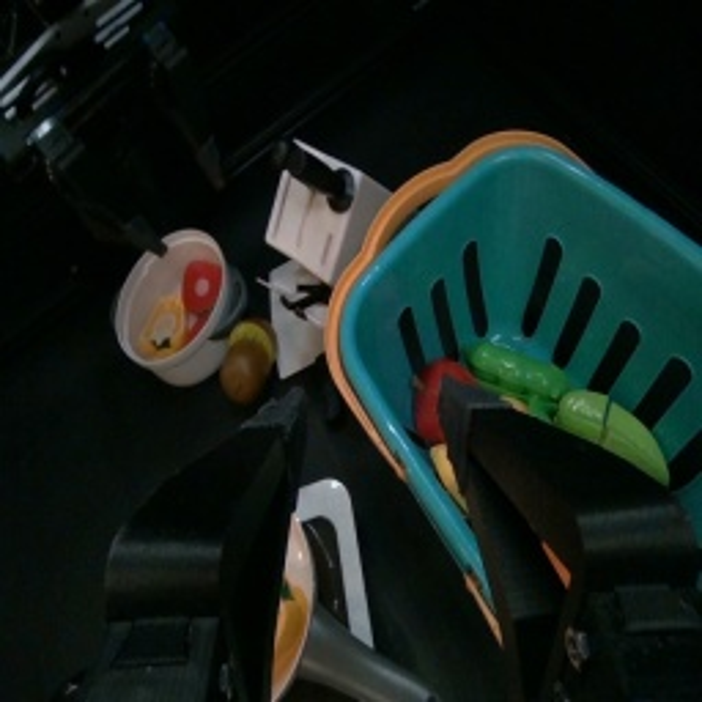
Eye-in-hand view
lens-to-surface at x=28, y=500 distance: 18 inches
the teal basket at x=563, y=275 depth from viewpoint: 12 inches
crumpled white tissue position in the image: Not in frame
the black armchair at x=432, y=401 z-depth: No black armchair in this image
